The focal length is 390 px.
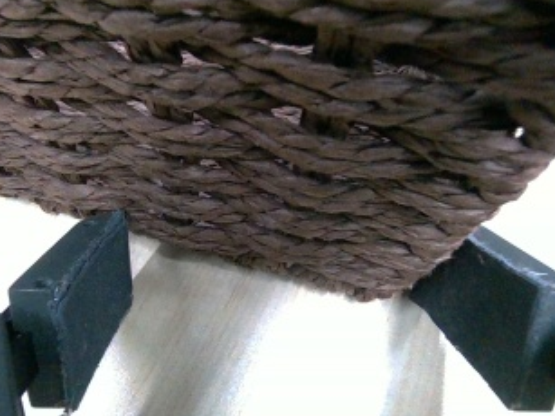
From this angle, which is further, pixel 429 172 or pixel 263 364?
pixel 263 364

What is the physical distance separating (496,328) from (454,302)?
1.1 cm

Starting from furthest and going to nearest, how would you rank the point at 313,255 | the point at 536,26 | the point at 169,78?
the point at 313,255, the point at 169,78, the point at 536,26

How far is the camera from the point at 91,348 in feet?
0.232

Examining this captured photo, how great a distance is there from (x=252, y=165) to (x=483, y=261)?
4.8 cm

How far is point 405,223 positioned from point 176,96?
5.1cm

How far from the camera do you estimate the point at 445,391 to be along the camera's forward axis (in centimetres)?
11.1

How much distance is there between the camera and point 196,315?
0.115 meters

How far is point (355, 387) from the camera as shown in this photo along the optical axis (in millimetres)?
110

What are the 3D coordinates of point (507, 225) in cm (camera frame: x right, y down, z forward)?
(6.5, 0.5, 11.9)

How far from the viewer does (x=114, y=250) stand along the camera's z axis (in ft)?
0.265

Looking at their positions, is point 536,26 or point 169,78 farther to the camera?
point 169,78

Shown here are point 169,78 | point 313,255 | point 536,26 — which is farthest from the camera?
point 313,255

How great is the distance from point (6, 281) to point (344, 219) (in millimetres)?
97

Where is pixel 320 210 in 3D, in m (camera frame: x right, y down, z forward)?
(0.009, 0.001, 0.089)

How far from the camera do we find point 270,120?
7.5 cm

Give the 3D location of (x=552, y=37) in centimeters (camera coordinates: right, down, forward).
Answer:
(2.9, -1.8, 4.5)

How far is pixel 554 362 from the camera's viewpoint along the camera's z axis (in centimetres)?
6.8

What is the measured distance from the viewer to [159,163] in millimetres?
90

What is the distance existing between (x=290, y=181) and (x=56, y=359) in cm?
5.5

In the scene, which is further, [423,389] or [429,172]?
[423,389]

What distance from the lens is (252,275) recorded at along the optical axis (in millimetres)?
122

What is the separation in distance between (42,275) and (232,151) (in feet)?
0.142
